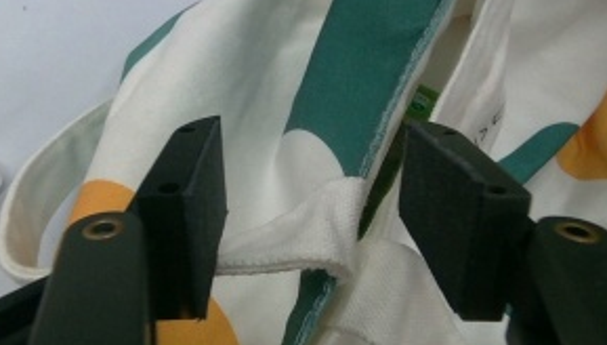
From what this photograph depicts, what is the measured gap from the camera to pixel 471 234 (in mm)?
83

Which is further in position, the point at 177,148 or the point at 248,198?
the point at 248,198

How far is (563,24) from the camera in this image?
0.774 feet

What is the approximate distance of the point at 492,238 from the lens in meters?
0.08

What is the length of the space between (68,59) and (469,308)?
0.25 meters

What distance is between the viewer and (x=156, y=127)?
0.16m

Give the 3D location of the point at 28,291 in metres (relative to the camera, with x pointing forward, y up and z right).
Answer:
(0.072, -0.019, -0.045)

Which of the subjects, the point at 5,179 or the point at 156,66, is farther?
the point at 5,179

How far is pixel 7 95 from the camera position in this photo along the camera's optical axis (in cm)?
23.9

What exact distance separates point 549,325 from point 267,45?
189 mm

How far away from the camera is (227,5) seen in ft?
0.65

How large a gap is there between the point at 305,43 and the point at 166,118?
0.11 meters

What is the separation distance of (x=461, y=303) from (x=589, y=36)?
20.9 cm

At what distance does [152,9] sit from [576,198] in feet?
0.87

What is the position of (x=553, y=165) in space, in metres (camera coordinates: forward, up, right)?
(0.246, 0.004, 0.132)

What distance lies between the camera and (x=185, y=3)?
284mm

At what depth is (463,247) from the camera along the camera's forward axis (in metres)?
0.09

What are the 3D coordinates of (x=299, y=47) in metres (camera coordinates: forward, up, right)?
(0.245, 0.067, -0.002)

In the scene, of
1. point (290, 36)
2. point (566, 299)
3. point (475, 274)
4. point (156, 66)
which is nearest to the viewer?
point (566, 299)

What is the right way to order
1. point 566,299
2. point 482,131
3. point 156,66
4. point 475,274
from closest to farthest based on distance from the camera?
point 566,299 → point 475,274 → point 156,66 → point 482,131

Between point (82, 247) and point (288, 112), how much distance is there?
175 millimetres

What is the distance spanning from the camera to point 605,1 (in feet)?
0.76

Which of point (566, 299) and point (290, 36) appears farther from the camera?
point (290, 36)
